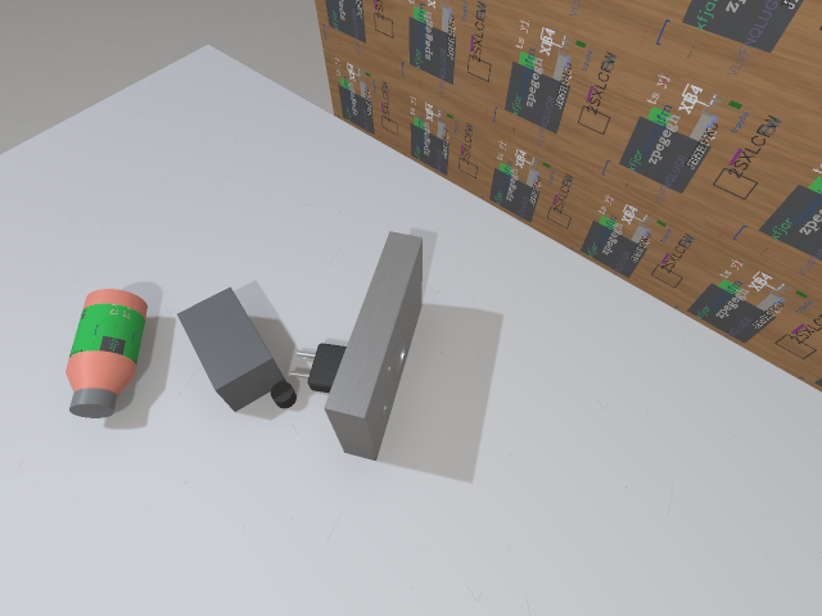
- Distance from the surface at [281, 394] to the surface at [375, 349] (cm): 11.7 cm
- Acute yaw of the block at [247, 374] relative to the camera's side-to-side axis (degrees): 56 deg
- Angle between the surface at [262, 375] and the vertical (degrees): 0 deg
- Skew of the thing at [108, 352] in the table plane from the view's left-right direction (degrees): 83 deg
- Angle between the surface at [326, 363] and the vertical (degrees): 90 deg
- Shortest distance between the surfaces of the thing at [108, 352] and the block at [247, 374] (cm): 4.1 cm
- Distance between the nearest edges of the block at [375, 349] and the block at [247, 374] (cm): 6.8 cm
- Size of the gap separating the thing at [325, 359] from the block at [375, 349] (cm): 1.7 cm
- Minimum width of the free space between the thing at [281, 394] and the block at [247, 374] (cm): 0.4 cm
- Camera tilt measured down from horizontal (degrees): 58 deg
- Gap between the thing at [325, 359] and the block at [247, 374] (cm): 0.5 cm
